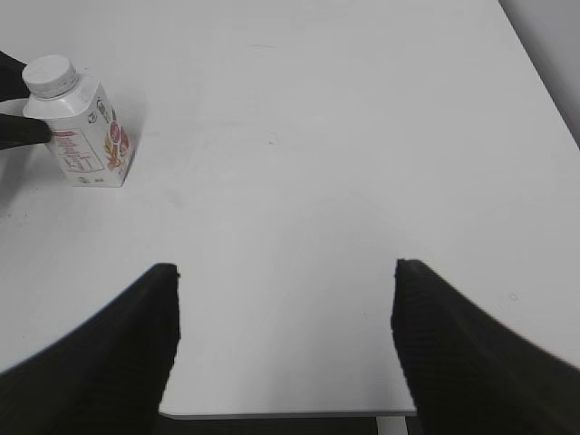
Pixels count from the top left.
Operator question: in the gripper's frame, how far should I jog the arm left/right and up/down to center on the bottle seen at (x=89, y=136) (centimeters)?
17.0 cm to the left and 3.8 cm down.
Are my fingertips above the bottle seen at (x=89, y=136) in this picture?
No.
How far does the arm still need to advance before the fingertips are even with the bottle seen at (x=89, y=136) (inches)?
11.4 in.
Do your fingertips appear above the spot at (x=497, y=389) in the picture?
Yes.
